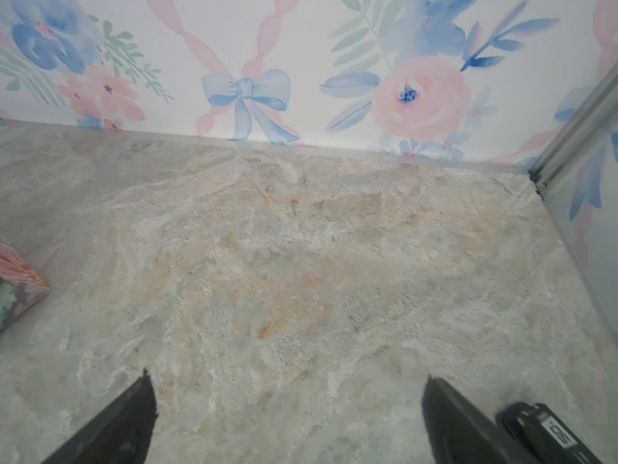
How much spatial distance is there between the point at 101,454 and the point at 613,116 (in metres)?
0.607

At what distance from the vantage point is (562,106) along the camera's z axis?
44.1 centimetres

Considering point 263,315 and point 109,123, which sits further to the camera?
point 109,123

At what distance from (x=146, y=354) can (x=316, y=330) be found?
0.590ft

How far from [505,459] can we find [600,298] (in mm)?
492

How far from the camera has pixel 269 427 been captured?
0.857 feet

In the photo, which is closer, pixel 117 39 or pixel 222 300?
pixel 222 300

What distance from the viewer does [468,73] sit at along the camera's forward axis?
1.364 ft

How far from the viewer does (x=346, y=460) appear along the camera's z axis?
0.253 m

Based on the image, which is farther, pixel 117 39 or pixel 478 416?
pixel 117 39

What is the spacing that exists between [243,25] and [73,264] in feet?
1.217

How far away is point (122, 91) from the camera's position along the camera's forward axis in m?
0.464

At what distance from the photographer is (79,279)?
0.327m

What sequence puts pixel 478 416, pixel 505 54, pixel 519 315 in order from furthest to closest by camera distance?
pixel 505 54 → pixel 519 315 → pixel 478 416

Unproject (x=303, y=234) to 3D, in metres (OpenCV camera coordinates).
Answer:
(-0.010, 0.003, 0.388)

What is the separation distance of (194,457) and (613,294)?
0.530 m

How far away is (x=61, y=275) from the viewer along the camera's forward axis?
32.8cm

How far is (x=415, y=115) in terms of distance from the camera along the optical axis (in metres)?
0.467

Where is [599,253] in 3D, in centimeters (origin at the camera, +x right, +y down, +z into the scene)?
(40.0, 2.7, 42.1)

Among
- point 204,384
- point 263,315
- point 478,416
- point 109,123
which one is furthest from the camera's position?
point 109,123

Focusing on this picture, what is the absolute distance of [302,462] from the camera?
0.818 feet

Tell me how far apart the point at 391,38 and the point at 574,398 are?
1.420ft

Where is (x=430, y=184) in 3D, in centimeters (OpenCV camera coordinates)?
(18.8, -6.9, 45.7)
